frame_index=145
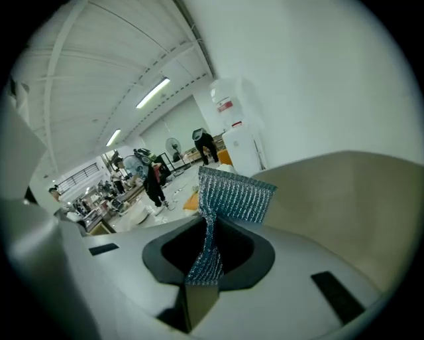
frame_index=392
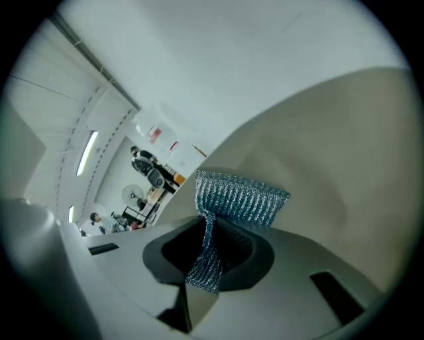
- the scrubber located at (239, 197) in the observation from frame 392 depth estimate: 0.11 m
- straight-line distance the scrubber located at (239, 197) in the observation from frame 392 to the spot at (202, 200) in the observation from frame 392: 0.04 m
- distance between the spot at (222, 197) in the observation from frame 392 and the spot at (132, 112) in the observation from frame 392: 4.24 m
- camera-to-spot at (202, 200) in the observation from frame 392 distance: 0.11 m
